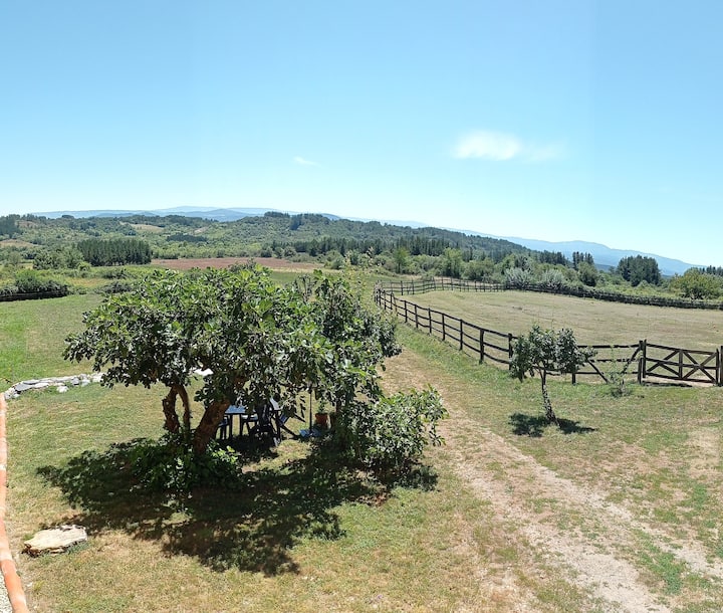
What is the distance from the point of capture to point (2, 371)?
622 inches

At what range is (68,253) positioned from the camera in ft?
252

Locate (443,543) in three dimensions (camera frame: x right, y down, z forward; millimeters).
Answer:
(1171, 3383, 6926)

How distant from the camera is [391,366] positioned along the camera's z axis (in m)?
18.4

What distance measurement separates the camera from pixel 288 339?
270 inches

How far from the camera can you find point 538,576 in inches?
244

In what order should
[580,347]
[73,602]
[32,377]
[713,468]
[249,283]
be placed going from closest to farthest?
[73,602] < [249,283] < [713,468] < [580,347] < [32,377]

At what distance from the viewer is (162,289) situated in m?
8.11

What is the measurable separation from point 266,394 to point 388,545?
2.75m

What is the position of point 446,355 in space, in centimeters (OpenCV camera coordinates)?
(348, 200, 1984)

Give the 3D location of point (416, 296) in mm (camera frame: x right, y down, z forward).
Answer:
(4992, -870, 44156)

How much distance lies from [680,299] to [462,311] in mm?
28548

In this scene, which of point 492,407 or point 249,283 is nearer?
point 249,283

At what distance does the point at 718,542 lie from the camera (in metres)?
6.88

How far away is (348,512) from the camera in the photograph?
7.76m

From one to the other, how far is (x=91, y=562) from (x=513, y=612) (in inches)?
205

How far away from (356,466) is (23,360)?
1453cm

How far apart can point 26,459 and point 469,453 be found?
8819mm

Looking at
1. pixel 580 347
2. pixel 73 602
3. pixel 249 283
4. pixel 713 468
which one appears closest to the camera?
pixel 73 602

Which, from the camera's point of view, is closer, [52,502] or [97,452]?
[52,502]

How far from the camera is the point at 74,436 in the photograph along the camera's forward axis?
10.5 meters

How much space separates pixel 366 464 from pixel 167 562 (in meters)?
4.18

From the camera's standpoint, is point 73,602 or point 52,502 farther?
point 52,502
